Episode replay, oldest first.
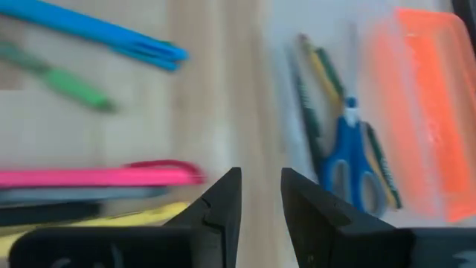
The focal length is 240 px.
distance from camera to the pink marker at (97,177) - 14.7 cm
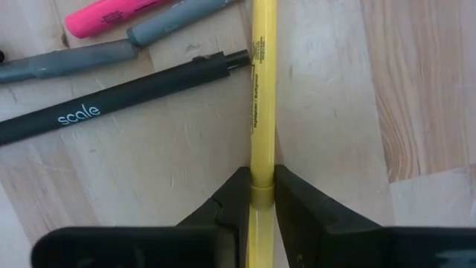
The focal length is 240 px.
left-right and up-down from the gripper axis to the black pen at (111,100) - 5.7 cm left / 3.7 cm up
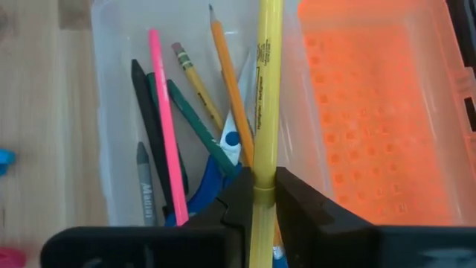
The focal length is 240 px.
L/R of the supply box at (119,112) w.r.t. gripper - Left
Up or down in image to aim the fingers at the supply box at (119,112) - Up
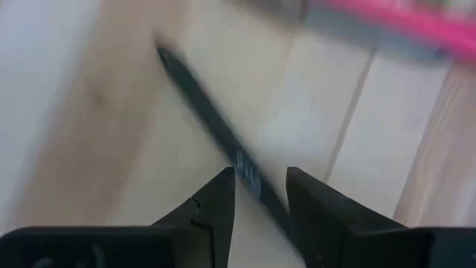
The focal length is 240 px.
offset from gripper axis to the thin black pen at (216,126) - 2.1 cm left / 1.9 cm up
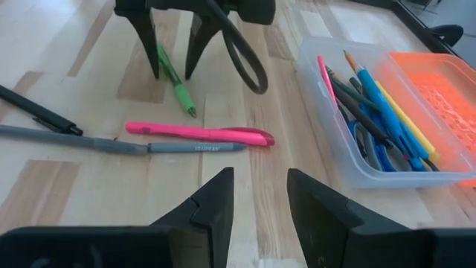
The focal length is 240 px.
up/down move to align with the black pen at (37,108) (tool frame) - 0.6 cm up
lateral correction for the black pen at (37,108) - 18.3 cm left
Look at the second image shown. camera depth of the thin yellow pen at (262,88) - 8.9 cm
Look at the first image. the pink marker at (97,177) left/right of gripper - Left
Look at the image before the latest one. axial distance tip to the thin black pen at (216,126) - 1.5 cm
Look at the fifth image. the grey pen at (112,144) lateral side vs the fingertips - Left
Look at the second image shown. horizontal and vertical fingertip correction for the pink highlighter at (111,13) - 5.4 cm left / 6.6 cm up
